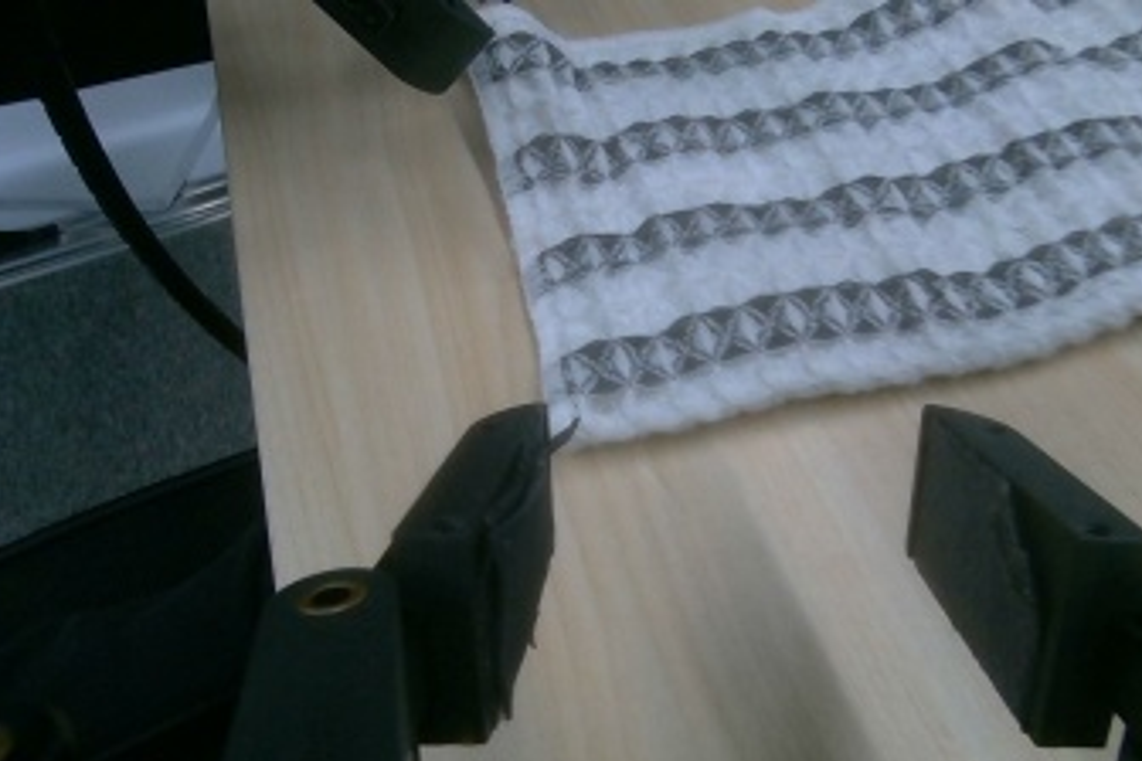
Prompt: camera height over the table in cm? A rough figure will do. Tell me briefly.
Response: It's 14 centimeters up.

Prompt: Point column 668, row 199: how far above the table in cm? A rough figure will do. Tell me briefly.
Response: Its height is 0 centimeters.

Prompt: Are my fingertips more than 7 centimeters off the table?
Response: No

